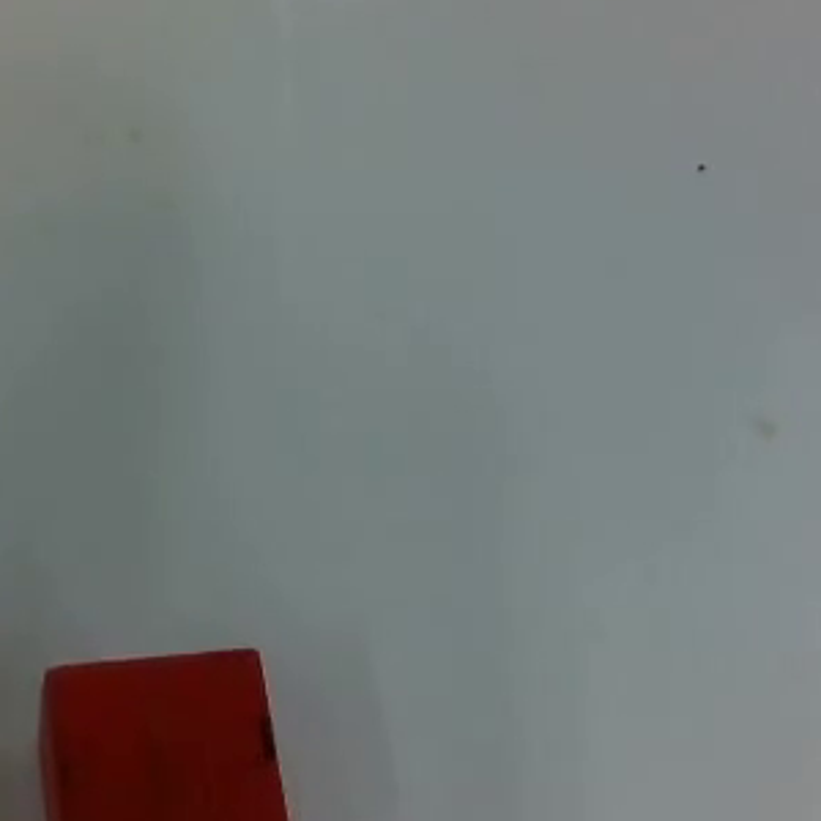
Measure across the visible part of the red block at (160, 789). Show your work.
Physical size ≈ 5.0 cm
Edges: (47, 799), (279, 780)
Size in pixels = √((279 − 47)² + (799 − 780)²) = 233 px
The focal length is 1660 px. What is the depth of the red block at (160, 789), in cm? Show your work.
Distance = focal length × physical size / size in pixels = 1660 × 5.0 / 233 = 35.6 cm
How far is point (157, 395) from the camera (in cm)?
46.0
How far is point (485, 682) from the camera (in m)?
0.434
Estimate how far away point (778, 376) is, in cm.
49.1
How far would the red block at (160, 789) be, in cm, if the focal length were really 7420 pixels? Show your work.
Distance = focal length × physical size / size in pixels = 7420 × 5.0 / 233 = 159.2 cm
